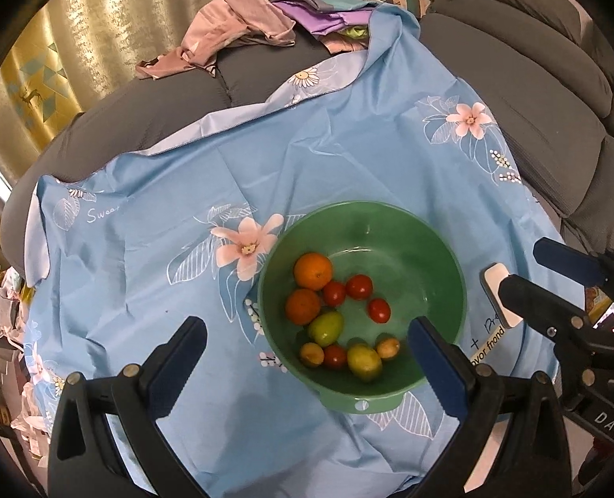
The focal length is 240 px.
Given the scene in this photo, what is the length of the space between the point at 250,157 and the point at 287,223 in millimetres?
188

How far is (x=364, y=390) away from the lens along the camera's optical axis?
19.0 centimetres

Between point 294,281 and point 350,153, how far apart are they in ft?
0.91

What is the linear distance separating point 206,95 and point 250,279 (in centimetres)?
42.9

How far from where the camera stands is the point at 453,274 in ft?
0.71

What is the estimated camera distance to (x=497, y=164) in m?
0.37

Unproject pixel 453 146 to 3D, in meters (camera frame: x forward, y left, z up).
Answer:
(0.436, -0.329, 0.232)

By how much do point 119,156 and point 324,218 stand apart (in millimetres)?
421

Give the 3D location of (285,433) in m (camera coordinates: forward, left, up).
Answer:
(0.199, 0.023, -0.194)

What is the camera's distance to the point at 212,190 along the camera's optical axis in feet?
1.27

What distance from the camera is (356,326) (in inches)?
10.54

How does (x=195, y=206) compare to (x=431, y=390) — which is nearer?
(x=431, y=390)

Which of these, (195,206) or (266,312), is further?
(195,206)

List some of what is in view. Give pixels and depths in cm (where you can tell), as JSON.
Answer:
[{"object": "green bowl", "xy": [441, 246], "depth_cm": 23.1}, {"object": "blue flowered cloth", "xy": [310, 158], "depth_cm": 40.9}, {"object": "grey sofa", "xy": [527, 83]}, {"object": "fruits", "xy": [330, 316], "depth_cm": 25.2}, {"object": "sheet", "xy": [152, 237], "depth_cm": 34.8}]

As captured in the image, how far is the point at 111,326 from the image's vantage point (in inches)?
10.11

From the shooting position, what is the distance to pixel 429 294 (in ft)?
0.85

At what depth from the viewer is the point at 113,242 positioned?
1.117ft
